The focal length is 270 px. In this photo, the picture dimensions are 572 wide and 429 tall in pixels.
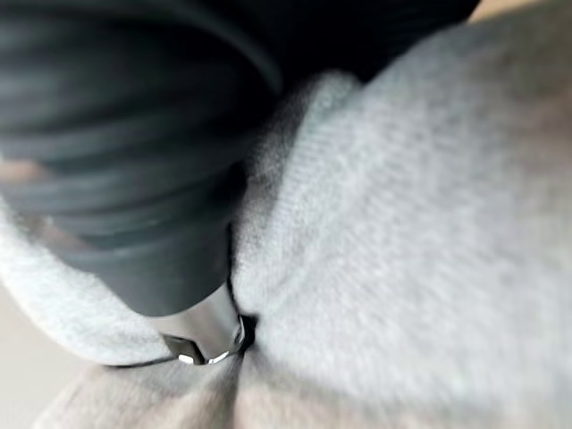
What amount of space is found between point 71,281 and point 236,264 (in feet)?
0.150

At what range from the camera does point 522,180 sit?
38 mm

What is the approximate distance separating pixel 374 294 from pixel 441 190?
0.073 ft

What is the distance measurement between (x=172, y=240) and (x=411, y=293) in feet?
0.154

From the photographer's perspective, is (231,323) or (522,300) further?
(231,323)

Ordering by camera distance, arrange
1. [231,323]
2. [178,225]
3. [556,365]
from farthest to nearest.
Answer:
[231,323] > [178,225] > [556,365]

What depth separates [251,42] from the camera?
0.150 ft

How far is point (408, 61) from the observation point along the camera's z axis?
0.166 ft

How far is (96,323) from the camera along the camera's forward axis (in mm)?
78

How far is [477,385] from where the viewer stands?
40 mm

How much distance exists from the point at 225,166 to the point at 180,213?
1.3 cm

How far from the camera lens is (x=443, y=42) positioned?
4.7 cm

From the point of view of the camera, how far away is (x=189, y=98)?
0.145 feet

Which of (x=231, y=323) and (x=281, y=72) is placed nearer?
(x=281, y=72)

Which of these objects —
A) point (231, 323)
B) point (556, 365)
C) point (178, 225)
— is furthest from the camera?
point (231, 323)

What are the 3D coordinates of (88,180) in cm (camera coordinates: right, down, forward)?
(-3.2, -0.8, 4.5)

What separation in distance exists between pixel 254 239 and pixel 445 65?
0.167 ft

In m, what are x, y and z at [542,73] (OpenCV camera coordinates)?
(0.038, -0.022, 0.038)

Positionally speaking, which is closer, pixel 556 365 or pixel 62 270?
pixel 556 365

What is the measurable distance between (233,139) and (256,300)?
0.043m

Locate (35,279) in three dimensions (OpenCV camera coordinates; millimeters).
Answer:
(-65, 14, 72)

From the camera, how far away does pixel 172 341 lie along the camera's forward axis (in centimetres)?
7.8

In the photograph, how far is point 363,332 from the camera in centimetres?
5.5
